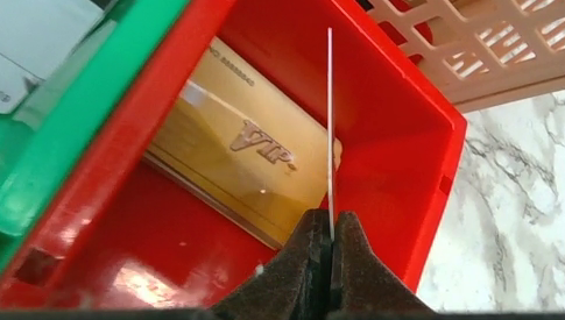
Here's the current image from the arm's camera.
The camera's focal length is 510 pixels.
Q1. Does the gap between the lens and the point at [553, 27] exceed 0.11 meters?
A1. Yes.

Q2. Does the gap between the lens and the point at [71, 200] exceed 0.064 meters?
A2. Yes.

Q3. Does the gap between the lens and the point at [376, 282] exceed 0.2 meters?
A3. No.

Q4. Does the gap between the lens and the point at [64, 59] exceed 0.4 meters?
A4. No.

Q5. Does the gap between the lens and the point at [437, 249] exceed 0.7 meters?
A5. No.

